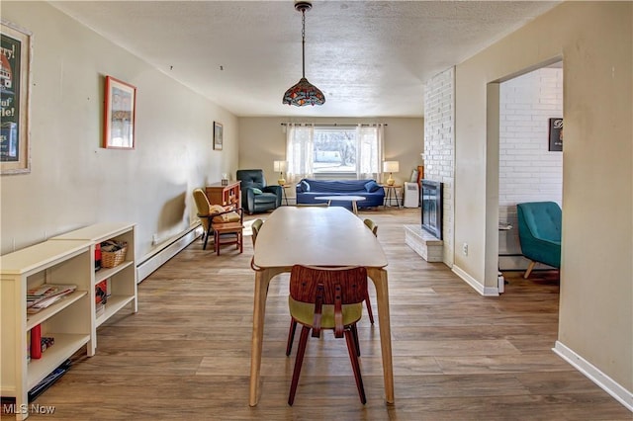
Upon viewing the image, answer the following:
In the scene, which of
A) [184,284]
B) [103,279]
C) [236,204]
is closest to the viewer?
[103,279]

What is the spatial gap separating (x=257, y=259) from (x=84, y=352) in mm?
1437

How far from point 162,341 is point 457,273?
10.0 feet

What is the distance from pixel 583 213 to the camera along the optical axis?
2340mm

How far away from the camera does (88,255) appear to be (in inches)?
96.0

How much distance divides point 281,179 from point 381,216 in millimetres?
2784

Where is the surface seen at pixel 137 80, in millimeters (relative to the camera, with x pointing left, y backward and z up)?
(1844, -4051, 1343)

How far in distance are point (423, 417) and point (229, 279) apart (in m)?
2.69

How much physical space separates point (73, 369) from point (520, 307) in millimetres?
3339

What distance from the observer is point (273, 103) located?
733 centimetres

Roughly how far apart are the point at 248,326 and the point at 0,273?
1.58 m

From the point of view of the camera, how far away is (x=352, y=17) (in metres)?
2.84

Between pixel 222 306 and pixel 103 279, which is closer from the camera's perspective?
pixel 103 279

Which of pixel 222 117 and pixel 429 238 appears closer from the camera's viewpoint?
pixel 429 238

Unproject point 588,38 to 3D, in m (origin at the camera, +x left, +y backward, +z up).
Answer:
(-1.58, -2.27, 1.00)

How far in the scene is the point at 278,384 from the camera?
7.15 ft

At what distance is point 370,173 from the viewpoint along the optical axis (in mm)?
10234

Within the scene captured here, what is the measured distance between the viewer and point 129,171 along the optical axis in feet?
12.7

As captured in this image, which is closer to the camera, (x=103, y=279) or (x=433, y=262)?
(x=103, y=279)

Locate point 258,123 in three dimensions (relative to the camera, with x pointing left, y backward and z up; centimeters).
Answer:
(148, -1005, 224)

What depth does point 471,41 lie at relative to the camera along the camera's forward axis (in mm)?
3412

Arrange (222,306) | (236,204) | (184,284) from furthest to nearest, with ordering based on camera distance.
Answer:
(236,204)
(184,284)
(222,306)

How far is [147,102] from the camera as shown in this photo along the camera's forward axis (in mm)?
4320
